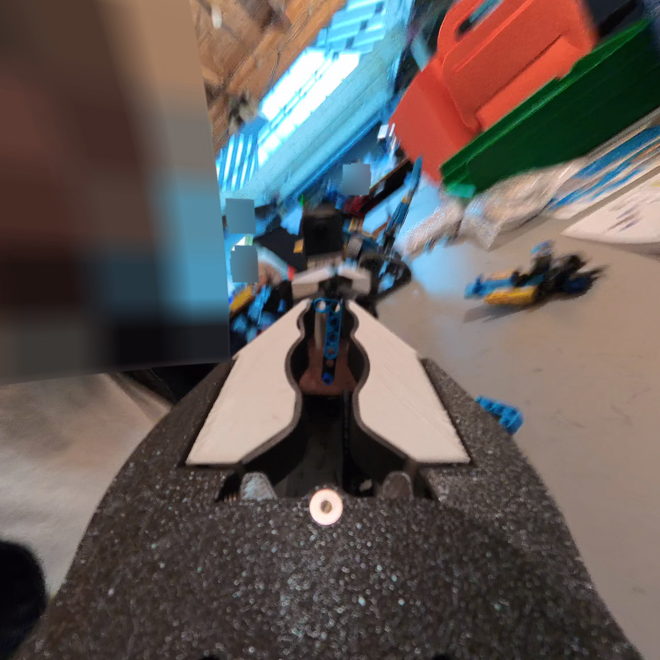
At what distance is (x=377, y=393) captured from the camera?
0.080 meters

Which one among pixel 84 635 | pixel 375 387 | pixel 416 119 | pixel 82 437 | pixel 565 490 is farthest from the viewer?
pixel 416 119

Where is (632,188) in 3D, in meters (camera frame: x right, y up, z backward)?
(0.317, 0.149, -0.290)

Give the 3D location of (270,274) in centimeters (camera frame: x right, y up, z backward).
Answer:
(-63.3, 59.7, -295.8)

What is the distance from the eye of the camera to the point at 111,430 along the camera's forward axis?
286 mm

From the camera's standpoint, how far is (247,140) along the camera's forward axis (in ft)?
15.051

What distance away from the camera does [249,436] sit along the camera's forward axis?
2.70 inches

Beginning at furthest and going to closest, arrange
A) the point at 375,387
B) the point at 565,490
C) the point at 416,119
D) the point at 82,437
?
the point at 416,119
the point at 82,437
the point at 565,490
the point at 375,387

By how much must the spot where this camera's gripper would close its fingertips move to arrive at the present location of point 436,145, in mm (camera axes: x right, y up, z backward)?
(274, 460, -562)

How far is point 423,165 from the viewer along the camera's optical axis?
0.888 meters

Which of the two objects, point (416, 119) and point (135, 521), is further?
point (416, 119)

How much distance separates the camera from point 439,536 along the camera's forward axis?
47 mm

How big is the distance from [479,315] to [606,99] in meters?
0.398

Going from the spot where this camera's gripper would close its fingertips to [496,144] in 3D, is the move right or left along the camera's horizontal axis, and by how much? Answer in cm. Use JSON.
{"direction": "right", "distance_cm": 25.4}

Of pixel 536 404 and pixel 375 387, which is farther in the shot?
pixel 536 404

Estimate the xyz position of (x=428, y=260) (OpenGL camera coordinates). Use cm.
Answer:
(18.2, 12.9, -51.1)

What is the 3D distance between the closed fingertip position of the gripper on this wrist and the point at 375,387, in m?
0.079

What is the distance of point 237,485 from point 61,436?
1.001 ft

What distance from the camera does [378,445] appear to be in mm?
67

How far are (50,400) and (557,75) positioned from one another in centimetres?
94.9

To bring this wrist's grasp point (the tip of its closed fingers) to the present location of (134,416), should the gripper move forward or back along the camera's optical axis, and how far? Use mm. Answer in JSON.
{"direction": "forward", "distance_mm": 157}

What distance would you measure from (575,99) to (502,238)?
220mm

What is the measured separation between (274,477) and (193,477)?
0.021 metres

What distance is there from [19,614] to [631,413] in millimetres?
387

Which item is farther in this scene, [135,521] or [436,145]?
[436,145]

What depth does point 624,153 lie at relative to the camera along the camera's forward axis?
35.1 centimetres

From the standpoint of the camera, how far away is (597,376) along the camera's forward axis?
0.170 m
